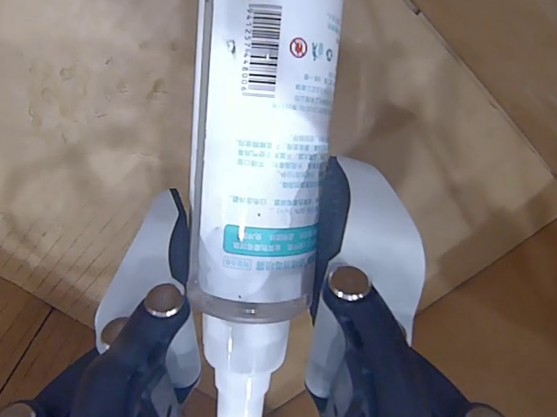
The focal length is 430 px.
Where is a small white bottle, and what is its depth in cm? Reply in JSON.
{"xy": [271, 8], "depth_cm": 9.3}
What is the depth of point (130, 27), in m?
0.155
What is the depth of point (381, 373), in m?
0.069
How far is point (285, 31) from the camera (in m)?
0.094
